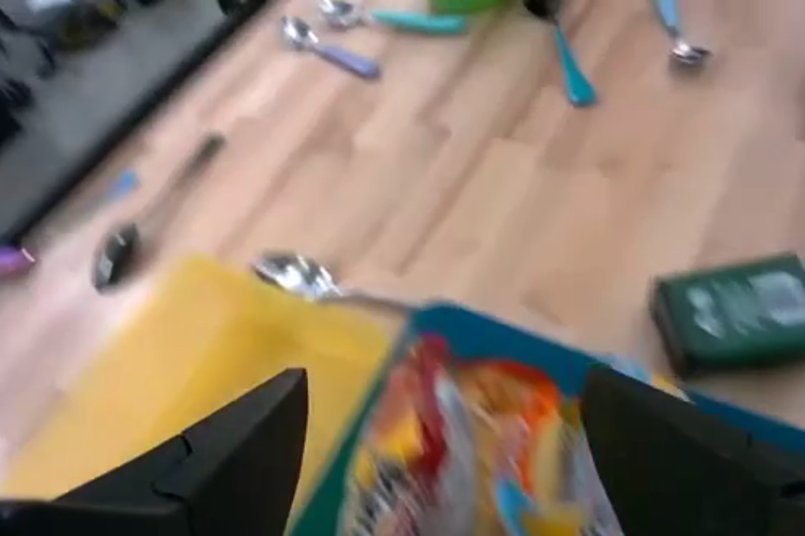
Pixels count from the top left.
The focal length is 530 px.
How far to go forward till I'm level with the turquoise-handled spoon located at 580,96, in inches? approximately 15.2 inches
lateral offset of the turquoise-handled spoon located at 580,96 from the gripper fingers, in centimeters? 14.7 centimeters to the right
